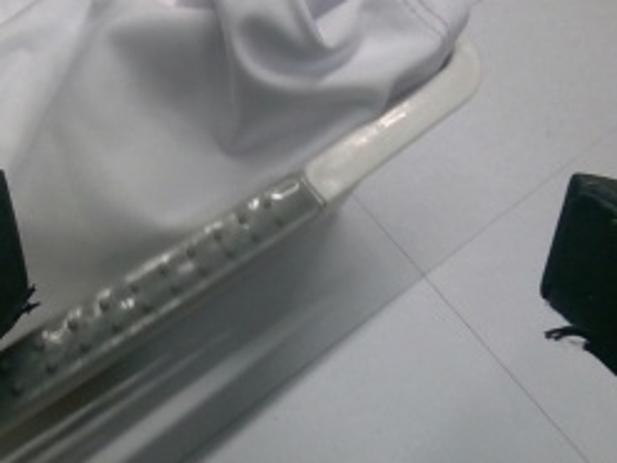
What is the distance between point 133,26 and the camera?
0.400 ft

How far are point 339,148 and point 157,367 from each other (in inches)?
3.84

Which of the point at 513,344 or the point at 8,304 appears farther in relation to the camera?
the point at 513,344

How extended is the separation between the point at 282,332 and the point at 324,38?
0.346 feet

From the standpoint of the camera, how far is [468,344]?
0.662 feet

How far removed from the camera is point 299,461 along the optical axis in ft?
0.554

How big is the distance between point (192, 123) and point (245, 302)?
0.260ft

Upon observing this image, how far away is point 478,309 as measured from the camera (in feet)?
0.687

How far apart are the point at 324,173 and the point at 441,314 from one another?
108mm

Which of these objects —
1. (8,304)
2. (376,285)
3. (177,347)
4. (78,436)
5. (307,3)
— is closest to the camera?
(8,304)

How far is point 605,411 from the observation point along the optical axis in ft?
0.665

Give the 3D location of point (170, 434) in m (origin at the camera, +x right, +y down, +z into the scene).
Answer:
(-0.043, 0.063, 0.163)

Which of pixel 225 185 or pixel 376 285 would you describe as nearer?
pixel 225 185

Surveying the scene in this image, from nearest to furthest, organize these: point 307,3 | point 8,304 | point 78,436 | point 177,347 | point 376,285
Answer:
point 8,304 < point 307,3 < point 78,436 < point 177,347 < point 376,285

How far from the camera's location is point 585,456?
0.193 m

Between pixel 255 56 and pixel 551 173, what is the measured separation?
7.12 inches

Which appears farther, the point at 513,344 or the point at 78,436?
the point at 513,344

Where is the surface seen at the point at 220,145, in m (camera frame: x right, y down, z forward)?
(-0.022, -0.021, 0.130)

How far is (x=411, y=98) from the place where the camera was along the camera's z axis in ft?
0.433

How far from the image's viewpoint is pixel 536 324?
212 mm

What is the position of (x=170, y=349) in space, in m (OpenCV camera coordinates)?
(-0.046, 0.039, 0.175)

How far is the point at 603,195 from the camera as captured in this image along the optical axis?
0.274 ft

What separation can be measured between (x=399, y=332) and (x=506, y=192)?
0.083 meters
